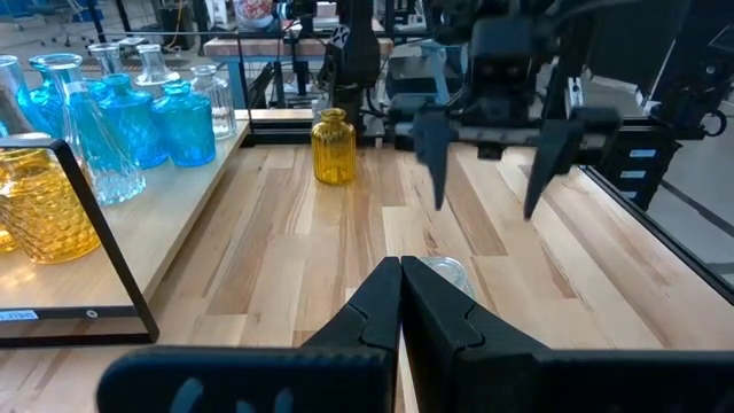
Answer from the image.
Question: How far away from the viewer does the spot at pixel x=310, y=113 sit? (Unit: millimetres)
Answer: 744 mm.

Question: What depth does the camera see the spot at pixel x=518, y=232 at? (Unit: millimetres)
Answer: 440 mm.

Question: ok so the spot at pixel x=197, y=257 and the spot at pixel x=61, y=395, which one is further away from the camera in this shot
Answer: The spot at pixel x=197, y=257.

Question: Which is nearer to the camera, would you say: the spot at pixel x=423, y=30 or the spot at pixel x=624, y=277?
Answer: The spot at pixel x=624, y=277.

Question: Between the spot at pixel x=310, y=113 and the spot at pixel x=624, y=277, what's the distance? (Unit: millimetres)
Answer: 590 mm.

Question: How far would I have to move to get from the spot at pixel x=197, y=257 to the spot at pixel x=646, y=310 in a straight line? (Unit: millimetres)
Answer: 447 mm.

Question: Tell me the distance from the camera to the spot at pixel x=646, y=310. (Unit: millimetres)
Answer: 339 mm.

